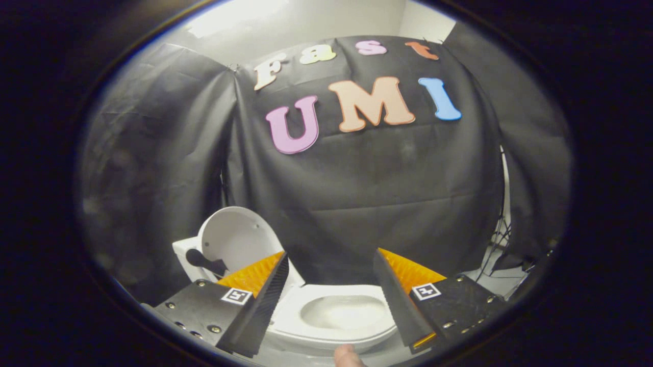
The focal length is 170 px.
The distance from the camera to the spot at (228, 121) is 81.3 cm.
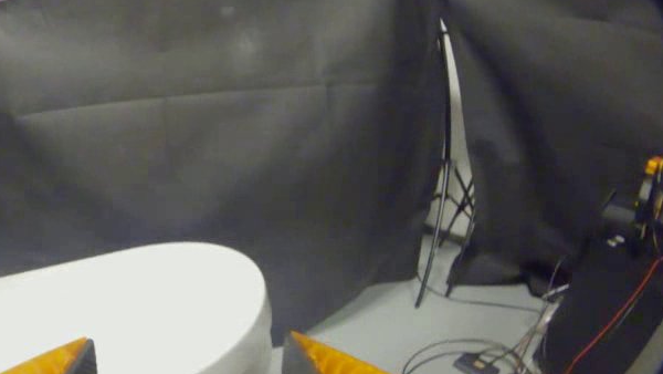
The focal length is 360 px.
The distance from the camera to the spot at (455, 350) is 85.1 cm.
